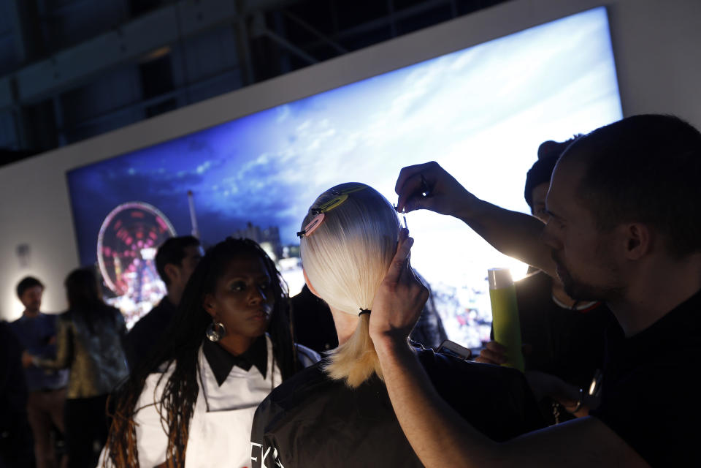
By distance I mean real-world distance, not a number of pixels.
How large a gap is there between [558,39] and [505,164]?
0.80 meters

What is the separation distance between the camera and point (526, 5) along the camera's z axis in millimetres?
3436

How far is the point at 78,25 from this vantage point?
777 centimetres

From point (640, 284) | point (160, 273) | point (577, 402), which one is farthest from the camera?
point (160, 273)

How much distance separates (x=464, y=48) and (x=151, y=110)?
18.3 ft

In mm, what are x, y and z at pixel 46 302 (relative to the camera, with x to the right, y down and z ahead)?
(-3364, 755, 6129)

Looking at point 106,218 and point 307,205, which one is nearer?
point 307,205

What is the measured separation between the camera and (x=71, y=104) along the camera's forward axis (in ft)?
27.7

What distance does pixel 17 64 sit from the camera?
8008 mm

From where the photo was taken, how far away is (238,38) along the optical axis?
6.00 m

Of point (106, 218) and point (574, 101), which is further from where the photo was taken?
point (106, 218)

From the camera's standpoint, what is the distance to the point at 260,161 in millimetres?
4582

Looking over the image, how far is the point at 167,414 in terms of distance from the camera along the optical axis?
1.62 meters

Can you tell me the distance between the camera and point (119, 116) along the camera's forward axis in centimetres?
808

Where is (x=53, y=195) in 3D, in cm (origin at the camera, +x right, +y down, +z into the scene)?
(-315, -41, 588)

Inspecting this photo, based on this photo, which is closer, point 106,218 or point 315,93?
point 315,93

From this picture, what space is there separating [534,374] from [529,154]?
2.24 metres

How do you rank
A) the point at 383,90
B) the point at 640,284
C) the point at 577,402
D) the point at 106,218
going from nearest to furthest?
1. the point at 640,284
2. the point at 577,402
3. the point at 383,90
4. the point at 106,218

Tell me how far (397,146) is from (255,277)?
7.59 ft

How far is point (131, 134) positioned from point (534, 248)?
4691 mm

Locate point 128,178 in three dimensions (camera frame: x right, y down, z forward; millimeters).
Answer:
(-2145, -541, 5363)

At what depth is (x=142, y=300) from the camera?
17.6 feet

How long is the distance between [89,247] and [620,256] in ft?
18.8
